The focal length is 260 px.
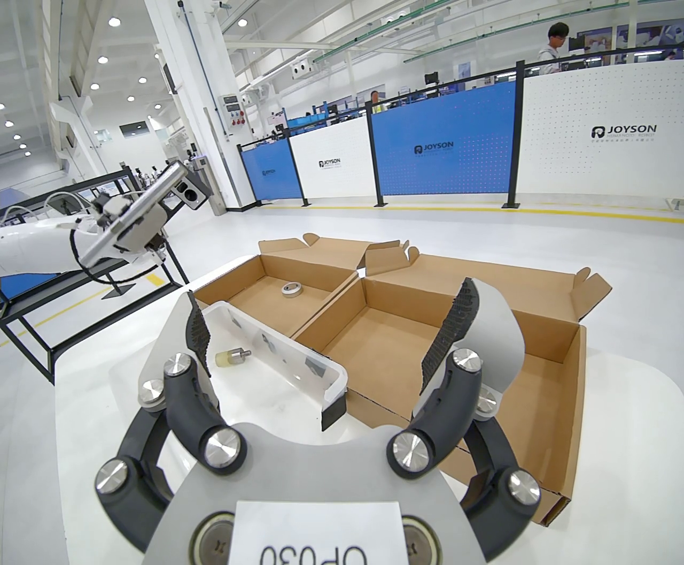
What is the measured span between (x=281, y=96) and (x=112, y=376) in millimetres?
6715

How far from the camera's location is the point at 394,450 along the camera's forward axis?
2.29 inches

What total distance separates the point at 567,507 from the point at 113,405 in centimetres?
63.5

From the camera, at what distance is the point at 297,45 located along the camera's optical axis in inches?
187.92

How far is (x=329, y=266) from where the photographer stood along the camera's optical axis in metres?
0.556

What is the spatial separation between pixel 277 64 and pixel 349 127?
3.825 metres

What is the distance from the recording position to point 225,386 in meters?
0.416

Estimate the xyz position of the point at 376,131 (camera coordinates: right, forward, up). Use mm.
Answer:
(478, 2769, 1478)

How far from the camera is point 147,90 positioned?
4.843 metres

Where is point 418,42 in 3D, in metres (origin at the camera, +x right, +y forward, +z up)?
(1.534, 4.328, 3.971)

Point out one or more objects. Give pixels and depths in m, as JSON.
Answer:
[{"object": "tray", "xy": [278, 392], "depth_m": 0.384}]

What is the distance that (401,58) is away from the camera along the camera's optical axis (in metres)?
4.514

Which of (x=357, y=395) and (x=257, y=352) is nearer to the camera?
(x=357, y=395)

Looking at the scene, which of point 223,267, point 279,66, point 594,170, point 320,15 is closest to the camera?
point 223,267

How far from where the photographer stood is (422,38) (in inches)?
168.44

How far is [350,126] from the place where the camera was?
2927 mm

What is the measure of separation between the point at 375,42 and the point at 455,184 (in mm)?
3969

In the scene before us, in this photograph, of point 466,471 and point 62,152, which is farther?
point 62,152
